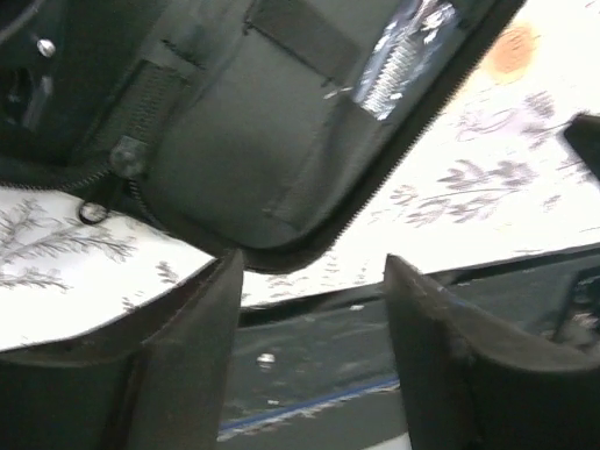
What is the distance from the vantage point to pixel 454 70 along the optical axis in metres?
0.182

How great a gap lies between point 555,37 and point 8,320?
0.257 meters

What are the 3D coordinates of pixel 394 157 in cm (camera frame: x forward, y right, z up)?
(18.7, 3.9, 2.8)

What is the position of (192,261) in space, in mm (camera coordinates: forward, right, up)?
(184, -43, -14)

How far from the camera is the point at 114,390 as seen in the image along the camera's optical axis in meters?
0.062

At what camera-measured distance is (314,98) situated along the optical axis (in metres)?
0.170

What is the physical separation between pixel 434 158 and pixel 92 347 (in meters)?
0.172

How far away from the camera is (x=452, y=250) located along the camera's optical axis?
24.3 centimetres

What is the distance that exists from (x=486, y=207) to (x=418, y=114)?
82 mm

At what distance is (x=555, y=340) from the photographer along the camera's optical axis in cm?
33.1

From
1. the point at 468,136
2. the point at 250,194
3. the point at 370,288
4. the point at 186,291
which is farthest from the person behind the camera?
the point at 370,288

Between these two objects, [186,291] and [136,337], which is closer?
[136,337]

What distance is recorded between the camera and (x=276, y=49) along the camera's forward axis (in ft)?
0.509

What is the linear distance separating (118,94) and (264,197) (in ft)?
0.210

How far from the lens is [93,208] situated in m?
0.160

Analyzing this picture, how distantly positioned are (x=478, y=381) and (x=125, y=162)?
4.82 inches

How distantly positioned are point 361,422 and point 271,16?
0.235m

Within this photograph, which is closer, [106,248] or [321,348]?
[106,248]

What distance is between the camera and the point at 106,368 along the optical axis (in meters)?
0.060

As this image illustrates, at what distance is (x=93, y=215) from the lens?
0.528 ft

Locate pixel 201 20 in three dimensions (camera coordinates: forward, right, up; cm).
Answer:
(14.1, -3.1, 6.4)

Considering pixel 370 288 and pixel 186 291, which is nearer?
pixel 186 291

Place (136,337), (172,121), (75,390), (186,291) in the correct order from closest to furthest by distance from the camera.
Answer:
(75,390) → (136,337) → (186,291) → (172,121)
